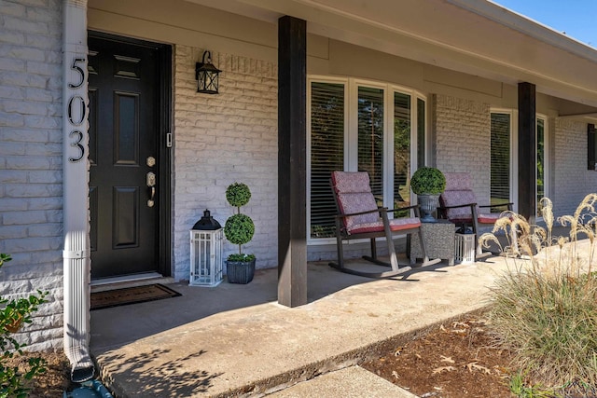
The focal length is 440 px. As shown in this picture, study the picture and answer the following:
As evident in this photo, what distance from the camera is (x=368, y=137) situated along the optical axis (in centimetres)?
545

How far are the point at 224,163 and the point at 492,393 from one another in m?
3.03

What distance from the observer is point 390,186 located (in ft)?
18.5

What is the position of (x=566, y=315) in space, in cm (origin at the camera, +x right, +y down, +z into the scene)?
(147, 64, 242)

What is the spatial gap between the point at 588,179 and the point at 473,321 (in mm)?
8331

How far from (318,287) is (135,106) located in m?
2.26

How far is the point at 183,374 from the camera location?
2.06 meters

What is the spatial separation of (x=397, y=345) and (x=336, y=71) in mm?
3356

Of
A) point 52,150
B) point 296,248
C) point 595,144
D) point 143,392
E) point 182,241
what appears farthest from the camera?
point 595,144

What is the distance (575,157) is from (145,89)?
347 inches

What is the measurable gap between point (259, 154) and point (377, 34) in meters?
1.66

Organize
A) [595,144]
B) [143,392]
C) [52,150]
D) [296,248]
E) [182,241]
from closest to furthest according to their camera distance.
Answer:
[143,392], [52,150], [296,248], [182,241], [595,144]

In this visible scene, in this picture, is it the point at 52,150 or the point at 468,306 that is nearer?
the point at 52,150

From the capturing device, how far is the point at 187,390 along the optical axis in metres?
1.92

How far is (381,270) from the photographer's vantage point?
4.54 m

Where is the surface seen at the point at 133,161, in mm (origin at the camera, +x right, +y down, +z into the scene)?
(-1449, -328, 3896)

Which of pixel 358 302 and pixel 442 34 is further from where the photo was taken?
pixel 442 34

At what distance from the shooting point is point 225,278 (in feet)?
13.7

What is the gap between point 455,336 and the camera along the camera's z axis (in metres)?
2.83

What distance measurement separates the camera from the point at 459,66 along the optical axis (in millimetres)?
4645

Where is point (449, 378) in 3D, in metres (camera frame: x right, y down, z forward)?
(0.78, 0.94, 2.30)

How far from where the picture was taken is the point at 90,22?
3500 mm

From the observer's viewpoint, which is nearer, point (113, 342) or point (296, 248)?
point (113, 342)
